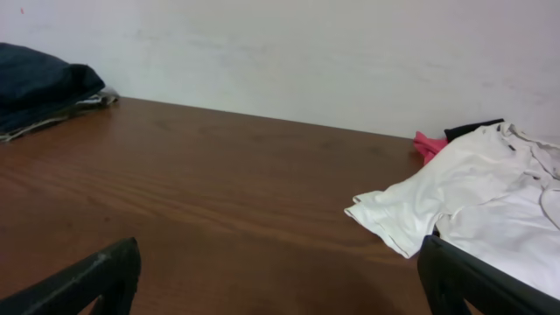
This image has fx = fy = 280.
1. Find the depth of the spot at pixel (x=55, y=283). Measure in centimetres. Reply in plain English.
The photo places the spot at pixel (x=55, y=283) at a depth of 6.3 cm.
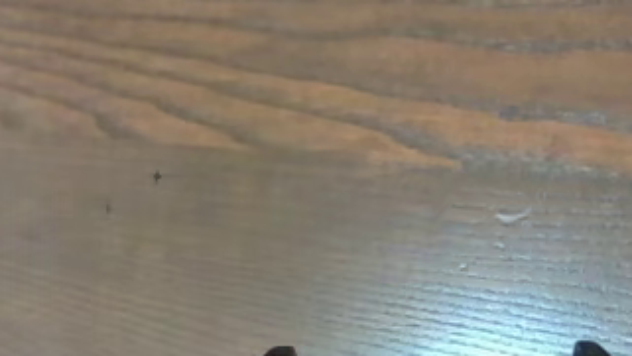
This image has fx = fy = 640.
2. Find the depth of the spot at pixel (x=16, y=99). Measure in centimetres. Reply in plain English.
The photo places the spot at pixel (x=16, y=99) at a depth of 40.2 cm.
